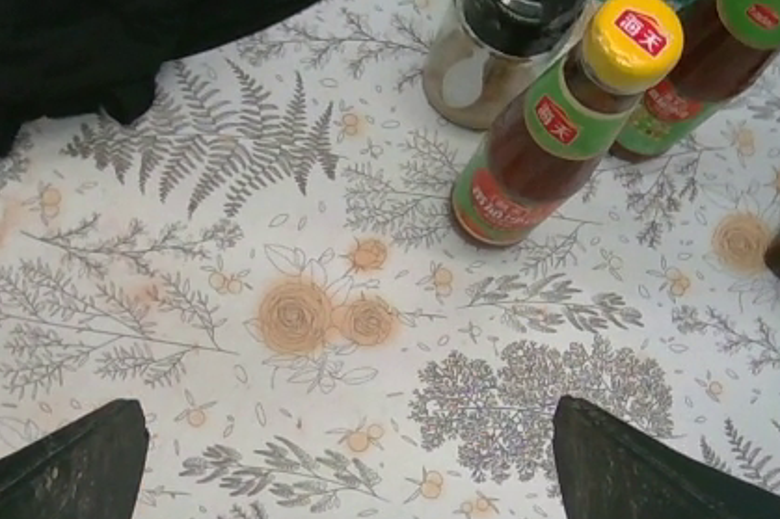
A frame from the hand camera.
1. Which way should the end effector shift to line up with the yellow cap located at (633, 43), left or right? Tell me briefly.
Hmm, right.
2. Where's the bottle located at (739, 23) relative to the claw, left or right? Answer in a sentence.
I'd say right.
3. Tell me whether the jaws would still fall short of the yellow cap located at (633, 43) once pushed 0.3 m along their axis. (yes/no)
No.
4. what depth is the bottle located at (739, 23) at
Tell me briefly.
Close to 0.321 m.
